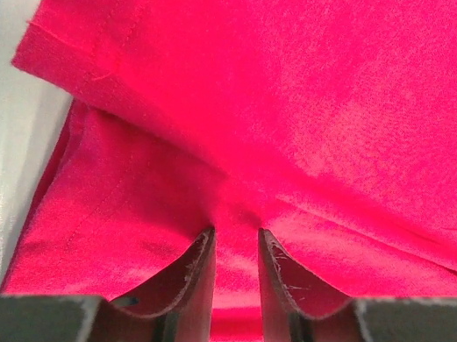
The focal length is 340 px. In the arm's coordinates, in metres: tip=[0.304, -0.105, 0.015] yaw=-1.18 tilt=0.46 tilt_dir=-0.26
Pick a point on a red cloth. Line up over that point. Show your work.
Red cloth: at (337, 117)
Where the gripper would land: (236, 233)
Error right in the picture ≈ 0.042 m
Error up in the picture ≈ 0.049 m
Picture right, in the arm's axes = (cos(yaw), sin(yaw)) = (cos(-1.18), sin(-1.18)) = (0.381, -0.925)
Picture up, in the arm's axes = (-sin(yaw), cos(yaw)) = (0.925, 0.381)
Move = error right · picture right + error up · picture up = 0.042 · (0.381, -0.925) + 0.049 · (0.925, 0.381) = (0.061, -0.020) m
New position = tip + move = (0.304, -0.105) + (0.061, -0.020) = (0.365, -0.125) m
Length of the move = √(0.061² + (-0.020)²) = 0.064 m
Lined up to begin with (within 0.02 m)? 0.064 ≥ 0.02, so no
